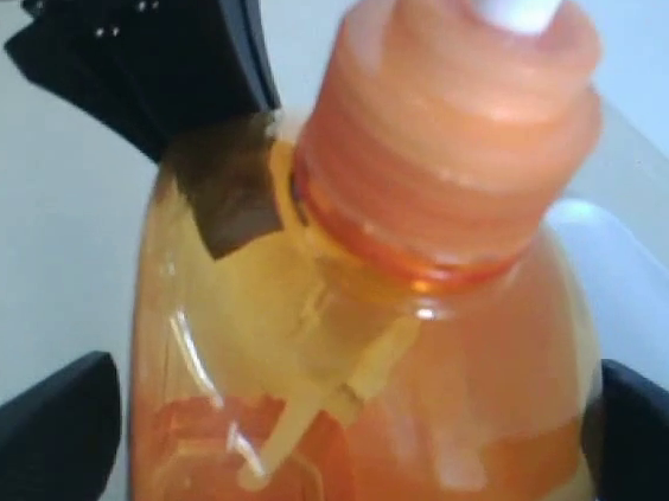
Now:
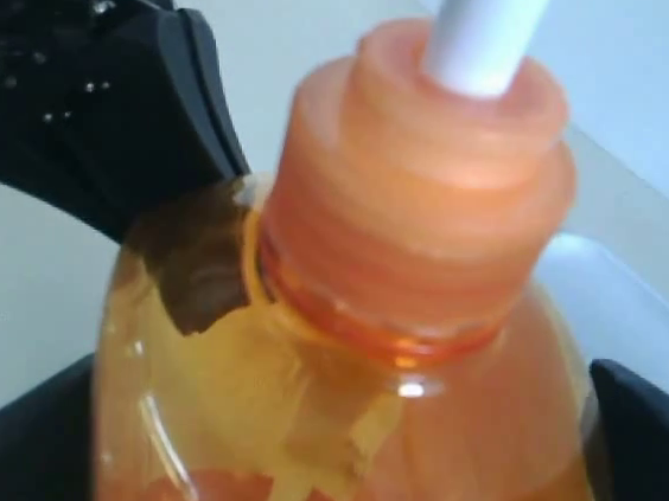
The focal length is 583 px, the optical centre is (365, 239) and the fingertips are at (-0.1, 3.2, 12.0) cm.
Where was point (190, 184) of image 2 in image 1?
[226, 112]
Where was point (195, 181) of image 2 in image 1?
[231, 110]
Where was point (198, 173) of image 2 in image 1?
[234, 103]
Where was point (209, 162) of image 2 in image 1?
[246, 92]
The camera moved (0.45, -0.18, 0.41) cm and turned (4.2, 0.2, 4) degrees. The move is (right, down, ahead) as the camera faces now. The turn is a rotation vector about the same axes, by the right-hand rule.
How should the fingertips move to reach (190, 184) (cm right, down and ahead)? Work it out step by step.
In image 1: (226, 112)
Lens distortion: small
Corrected for the turn = (226, 112) rotated by (-4.2, -0.2, -4) degrees = (219, 166)
Disparity in x = 219 - 190 = 29 px
Pixels from centre = 219 - 365 = -146 px
Depth = (focal length · move right - pixels from centre · move ahead) / disparity = (583 · 0.45 - (-146) · 0.41) / 29 = (262.35 - (-59.86)) / 29 = 322.21 / 29 = 11.1 cm
Right of the camera = (x - centre x) · depth / focal length = (190 - 365) · 11.1 / 583 = -3.3 cm
Down from the camera = (y - centre y) · depth / focal length = (184 - 239) · 11.1 / 583 = -1.0 cm
From the fingertips = (right, down, depth) - fingertips = (-3.3, -1.0, 11.1) - (-0.1, 3.2, 12.0) = (-3.2, -4.2, -0.9) cm
Would the fingertips close on that exact spot? no
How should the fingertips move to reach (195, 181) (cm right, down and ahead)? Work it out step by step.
In image 1: (231, 110)
Lens distortion: small
Corrected for the turn = (231, 110) rotated by (-4.2, -0.2, -4) degrees = (223, 164)
Disparity in x = 223 - 195 = 28 px
Pixels from centre = 223 - 365 = -142 px
Depth = (focal length · move right - pixels from centre · move ahead) / disparity = (583 · 0.45 - (-142) · 0.41) / 28 = (262.35 - (-58.22)) / 28 = 320.57 / 28 = 11.4 cm
Right of the camera = (x - centre x) · depth / focal length = (195 - 365) · 11.4 / 583 = -3.3 cm
Down from the camera = (y - centre y) · depth / focal length = (181 - 239) · 11.4 / 583 = -1.1 cm
From the fingertips = (right, down, depth) - fingertips = (-3.3, -1.1, 11.4) - (-0.1, 3.2, 12.0) = (-3.2, -4.3, -0.6) cm
Would the fingertips close on that exact spot? no
